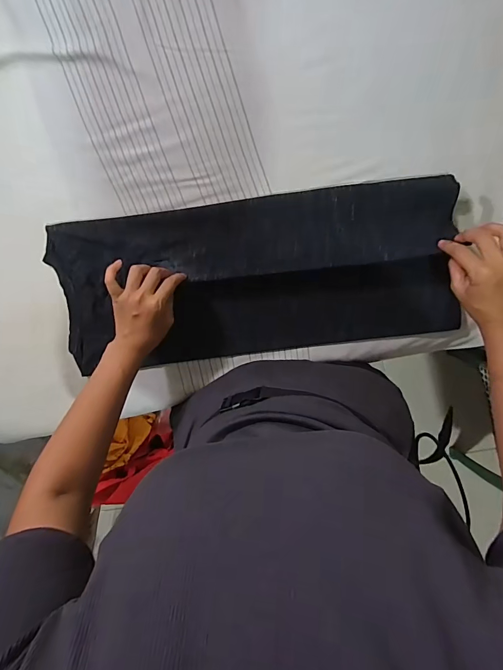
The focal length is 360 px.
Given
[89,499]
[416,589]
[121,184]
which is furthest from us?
[121,184]

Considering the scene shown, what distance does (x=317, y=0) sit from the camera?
1.557 ft

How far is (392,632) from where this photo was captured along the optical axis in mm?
166

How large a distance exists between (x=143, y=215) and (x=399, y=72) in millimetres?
423

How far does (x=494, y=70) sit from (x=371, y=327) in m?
0.39

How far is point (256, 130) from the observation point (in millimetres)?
517

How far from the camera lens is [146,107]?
20.30 inches

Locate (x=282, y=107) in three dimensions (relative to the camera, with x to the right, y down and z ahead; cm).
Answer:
(4.4, -32.7, 51.5)

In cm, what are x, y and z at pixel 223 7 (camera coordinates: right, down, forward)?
(-3.7, -43.4, 47.4)

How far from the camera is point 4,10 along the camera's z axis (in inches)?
19.74

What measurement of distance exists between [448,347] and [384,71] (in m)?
0.43

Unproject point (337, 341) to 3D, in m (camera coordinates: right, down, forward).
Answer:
(0.147, 0.012, 0.608)

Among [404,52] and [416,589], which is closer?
[416,589]

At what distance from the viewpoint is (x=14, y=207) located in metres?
0.56

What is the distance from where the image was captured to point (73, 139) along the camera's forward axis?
536 mm

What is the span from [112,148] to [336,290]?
0.41 metres

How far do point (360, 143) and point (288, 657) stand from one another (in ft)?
1.94

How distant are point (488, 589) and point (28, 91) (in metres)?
0.75

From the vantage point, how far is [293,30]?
0.49 metres

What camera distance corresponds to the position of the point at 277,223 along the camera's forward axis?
551mm

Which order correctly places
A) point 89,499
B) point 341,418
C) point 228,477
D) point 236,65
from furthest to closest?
point 236,65
point 89,499
point 341,418
point 228,477

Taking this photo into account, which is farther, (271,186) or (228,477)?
(271,186)

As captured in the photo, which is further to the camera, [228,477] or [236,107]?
[236,107]
